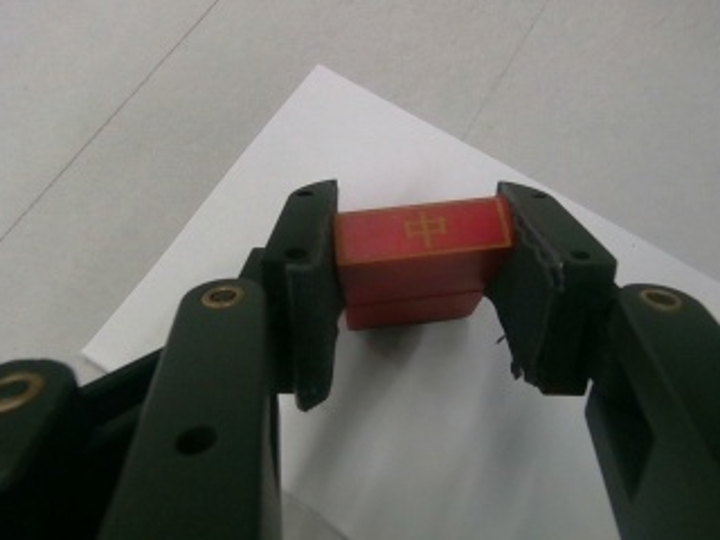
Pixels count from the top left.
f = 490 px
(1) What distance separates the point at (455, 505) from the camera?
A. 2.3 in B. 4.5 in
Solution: B. 4.5 in
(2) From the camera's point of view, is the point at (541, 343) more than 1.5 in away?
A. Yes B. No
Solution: A. Yes
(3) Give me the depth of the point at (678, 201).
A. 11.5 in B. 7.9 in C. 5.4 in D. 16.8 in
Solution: C. 5.4 in
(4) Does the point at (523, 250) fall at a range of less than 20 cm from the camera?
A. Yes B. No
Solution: A. Yes
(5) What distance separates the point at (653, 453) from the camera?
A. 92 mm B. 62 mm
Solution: B. 62 mm
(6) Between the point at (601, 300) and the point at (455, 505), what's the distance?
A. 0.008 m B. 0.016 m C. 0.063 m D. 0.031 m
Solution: C. 0.063 m
